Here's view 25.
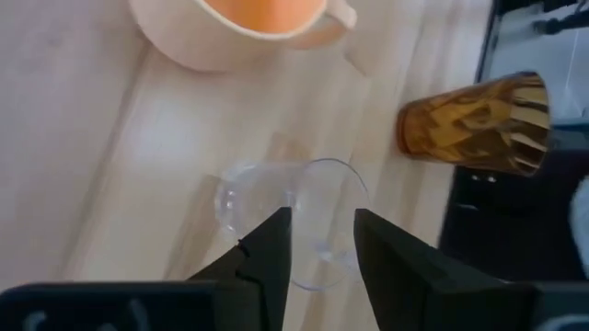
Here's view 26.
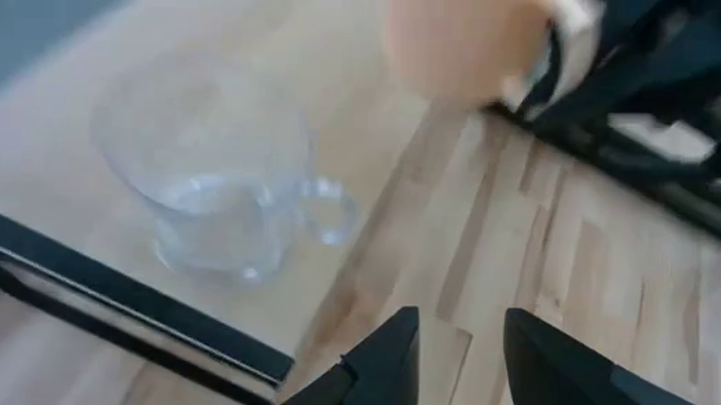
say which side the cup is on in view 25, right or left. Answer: Right
